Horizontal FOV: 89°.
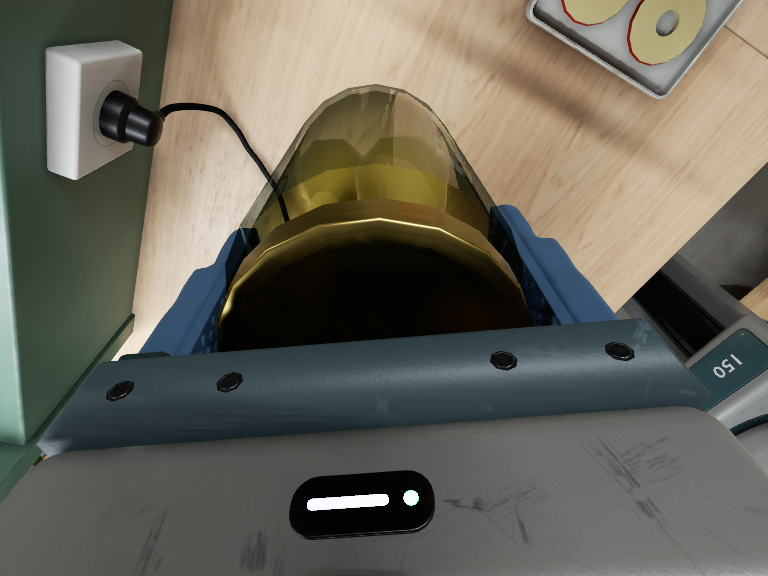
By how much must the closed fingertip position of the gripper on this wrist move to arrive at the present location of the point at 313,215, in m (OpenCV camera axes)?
(-0.012, 0.004, -0.074)

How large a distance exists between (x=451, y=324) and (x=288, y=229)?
0.05 meters

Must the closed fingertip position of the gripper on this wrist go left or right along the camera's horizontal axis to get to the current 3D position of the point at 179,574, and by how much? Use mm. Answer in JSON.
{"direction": "left", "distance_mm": 21}

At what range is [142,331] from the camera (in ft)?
1.98

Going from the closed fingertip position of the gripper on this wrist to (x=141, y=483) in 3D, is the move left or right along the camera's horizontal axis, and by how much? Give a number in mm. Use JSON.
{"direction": "left", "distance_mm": 31}

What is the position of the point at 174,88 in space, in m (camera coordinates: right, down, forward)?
(-0.220, -0.210, 0.414)

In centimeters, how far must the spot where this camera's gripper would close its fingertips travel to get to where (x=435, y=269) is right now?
7.7

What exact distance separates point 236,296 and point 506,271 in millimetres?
63

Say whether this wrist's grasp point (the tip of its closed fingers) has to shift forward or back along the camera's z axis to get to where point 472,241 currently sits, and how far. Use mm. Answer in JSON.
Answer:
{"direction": "back", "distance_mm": 75}

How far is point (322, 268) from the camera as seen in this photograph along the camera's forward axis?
3.49 inches

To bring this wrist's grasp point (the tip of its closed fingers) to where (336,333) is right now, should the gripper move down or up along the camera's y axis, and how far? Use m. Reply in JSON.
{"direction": "down", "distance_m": 0.032}

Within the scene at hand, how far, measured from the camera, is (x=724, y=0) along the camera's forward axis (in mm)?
378

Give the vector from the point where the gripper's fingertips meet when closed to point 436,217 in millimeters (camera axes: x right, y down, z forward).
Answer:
(15, 5, -75)

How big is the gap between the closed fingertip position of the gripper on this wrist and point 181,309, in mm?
78

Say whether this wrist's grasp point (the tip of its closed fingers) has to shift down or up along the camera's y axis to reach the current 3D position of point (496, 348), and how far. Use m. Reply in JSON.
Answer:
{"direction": "down", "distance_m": 0.032}

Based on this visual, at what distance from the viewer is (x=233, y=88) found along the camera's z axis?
1.363 feet

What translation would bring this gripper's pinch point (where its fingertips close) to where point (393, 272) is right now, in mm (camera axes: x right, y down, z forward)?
(6, 17, -73)

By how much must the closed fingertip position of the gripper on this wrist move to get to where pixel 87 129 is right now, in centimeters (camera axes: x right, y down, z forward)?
(-20.4, -9.0, 11.3)

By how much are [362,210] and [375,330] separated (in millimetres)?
31

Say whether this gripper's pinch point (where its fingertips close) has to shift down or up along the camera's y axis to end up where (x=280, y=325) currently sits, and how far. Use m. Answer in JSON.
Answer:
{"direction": "down", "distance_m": 0.030}
